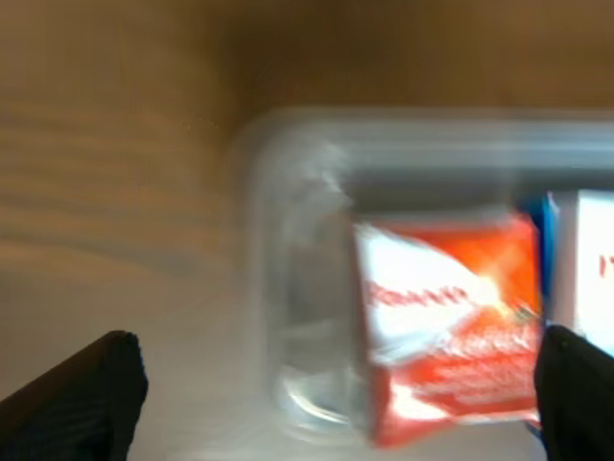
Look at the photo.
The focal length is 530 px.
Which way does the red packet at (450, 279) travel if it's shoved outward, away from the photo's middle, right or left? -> right
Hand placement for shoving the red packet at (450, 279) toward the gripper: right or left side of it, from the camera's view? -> right
